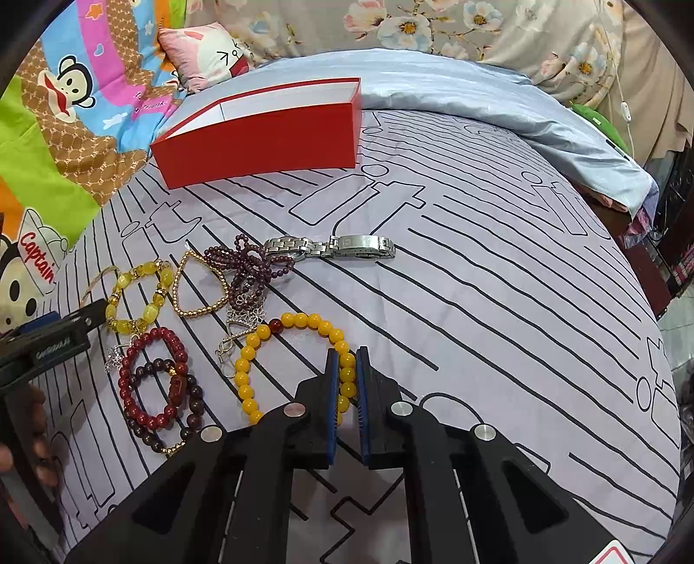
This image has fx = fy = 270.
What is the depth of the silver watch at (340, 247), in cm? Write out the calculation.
True span ≈ 8.4 cm
Edges: (264, 249), (395, 247)
Apparent span = √((395 − 264)² + (249 − 247)²) = 131 px
Distance = focal length × true span / apparent span = 270 × 8.4 / 131 = 17.3 cm
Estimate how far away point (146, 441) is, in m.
0.095
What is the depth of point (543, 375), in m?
0.111
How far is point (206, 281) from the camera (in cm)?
16.4
